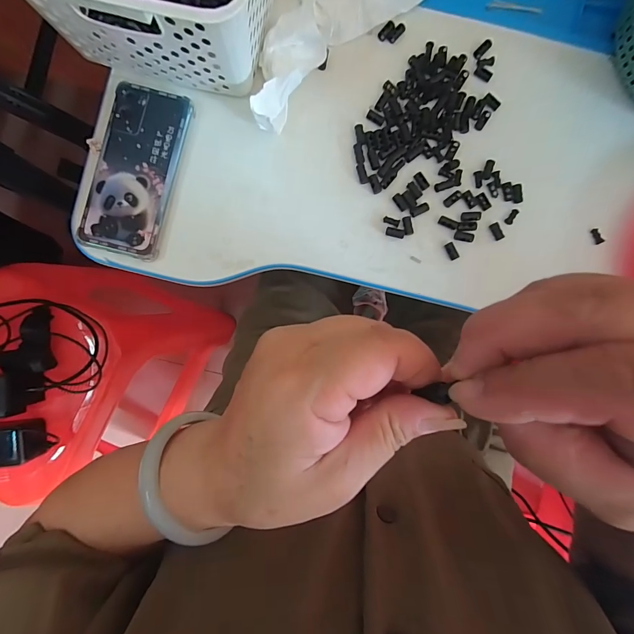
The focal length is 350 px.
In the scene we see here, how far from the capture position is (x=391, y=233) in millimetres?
358

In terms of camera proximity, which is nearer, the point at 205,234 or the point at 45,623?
the point at 45,623

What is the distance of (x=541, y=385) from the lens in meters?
0.10

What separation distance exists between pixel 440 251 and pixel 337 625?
31.0cm

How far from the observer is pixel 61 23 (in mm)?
303

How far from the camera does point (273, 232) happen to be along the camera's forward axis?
0.37 m

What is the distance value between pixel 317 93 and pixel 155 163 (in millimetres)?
178

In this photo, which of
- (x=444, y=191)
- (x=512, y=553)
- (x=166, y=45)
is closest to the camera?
(x=512, y=553)

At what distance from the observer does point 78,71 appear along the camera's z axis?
423 mm

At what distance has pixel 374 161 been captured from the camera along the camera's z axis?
0.36 metres

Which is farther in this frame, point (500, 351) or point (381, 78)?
point (381, 78)

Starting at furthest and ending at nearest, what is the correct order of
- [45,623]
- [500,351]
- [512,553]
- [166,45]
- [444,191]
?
[444,191] → [166,45] → [512,553] → [45,623] → [500,351]

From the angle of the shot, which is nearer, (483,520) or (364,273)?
(483,520)

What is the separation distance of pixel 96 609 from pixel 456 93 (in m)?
0.50

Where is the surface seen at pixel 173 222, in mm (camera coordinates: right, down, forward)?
(-143, -94, 352)

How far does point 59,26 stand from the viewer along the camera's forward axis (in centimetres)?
30.4

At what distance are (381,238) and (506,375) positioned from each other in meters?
0.27

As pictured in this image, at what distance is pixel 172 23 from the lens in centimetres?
26.8

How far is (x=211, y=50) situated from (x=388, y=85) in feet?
0.58

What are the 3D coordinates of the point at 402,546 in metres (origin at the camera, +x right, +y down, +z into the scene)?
(0.053, 0.141, 0.217)

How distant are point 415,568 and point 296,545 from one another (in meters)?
0.07

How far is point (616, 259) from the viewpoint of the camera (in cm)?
36.3

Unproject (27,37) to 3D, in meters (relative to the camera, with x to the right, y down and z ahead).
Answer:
(-0.324, -0.313, 0.394)
